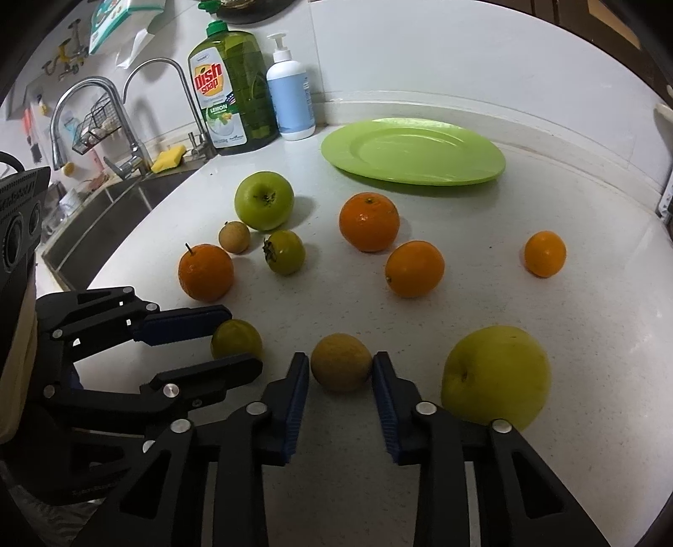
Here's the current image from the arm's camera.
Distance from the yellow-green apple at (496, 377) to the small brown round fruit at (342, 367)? 6.4 centimetres.
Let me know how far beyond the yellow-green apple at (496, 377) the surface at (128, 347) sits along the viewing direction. 7.5 centimetres.
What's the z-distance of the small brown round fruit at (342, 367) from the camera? 10.9 centimetres.
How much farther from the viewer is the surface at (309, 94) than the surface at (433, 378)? 19.0 centimetres.
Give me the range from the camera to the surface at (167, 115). 44.3 centimetres.
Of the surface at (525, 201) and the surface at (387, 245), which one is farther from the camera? The surface at (525, 201).
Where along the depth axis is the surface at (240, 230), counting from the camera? 18.5 centimetres.
